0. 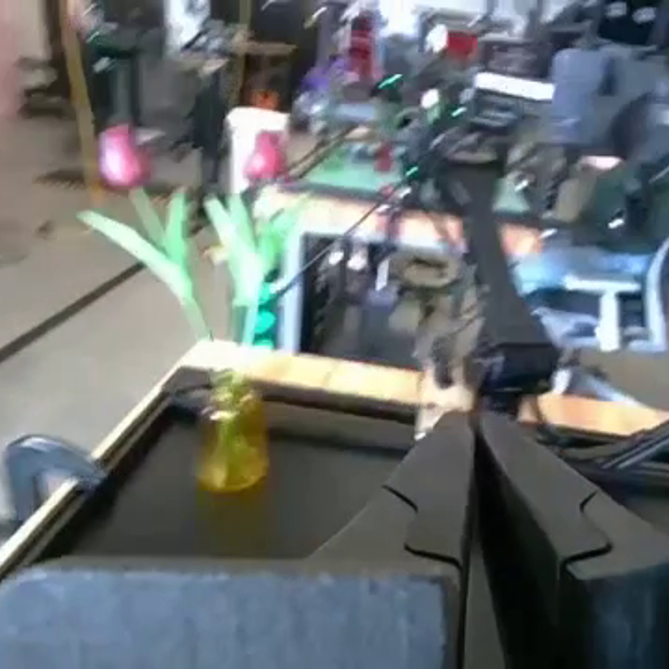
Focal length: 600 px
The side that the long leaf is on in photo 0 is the left.
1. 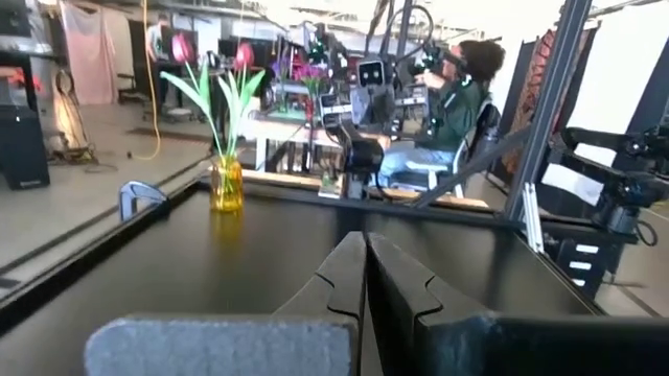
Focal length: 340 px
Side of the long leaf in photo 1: left.
